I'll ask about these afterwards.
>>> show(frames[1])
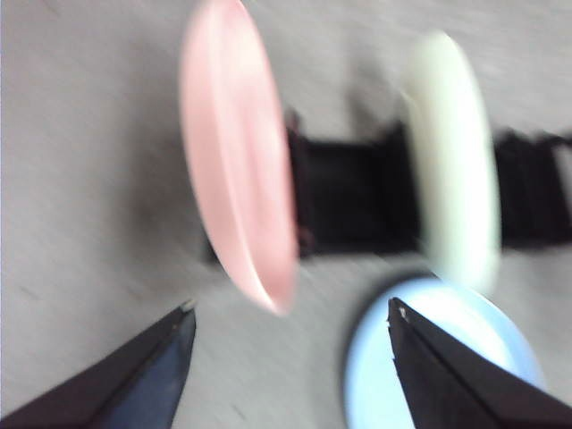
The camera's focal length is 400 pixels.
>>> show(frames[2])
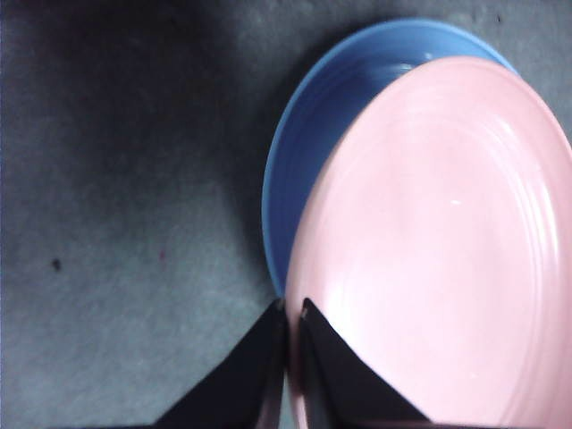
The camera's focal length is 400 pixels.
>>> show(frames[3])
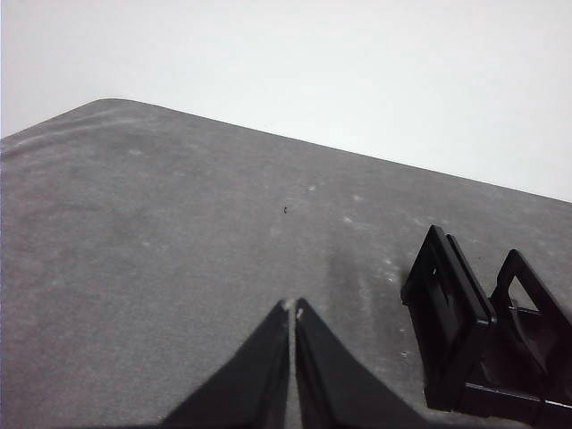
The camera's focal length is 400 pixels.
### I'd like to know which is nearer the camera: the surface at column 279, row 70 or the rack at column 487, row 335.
rack at column 487, row 335

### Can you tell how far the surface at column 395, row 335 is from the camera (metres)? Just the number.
0.334

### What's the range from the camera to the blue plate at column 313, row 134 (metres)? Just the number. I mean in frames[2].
0.219

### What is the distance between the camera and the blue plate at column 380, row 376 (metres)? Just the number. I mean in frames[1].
0.365

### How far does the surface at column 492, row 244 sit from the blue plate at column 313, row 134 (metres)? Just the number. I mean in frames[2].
0.104

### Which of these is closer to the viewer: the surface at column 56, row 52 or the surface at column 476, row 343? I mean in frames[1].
surface at column 56, row 52

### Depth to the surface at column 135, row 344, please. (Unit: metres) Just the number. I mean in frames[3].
0.273

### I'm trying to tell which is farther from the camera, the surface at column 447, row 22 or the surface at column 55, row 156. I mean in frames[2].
surface at column 447, row 22

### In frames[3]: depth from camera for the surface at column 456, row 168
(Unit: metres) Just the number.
0.720

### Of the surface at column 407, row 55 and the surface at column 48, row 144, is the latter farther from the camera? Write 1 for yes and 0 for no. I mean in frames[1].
0

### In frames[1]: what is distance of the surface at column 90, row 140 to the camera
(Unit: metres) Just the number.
0.349

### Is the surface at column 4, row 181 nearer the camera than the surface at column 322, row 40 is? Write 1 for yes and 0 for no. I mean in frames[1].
1

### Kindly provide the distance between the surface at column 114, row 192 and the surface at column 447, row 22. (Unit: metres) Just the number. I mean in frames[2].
0.224

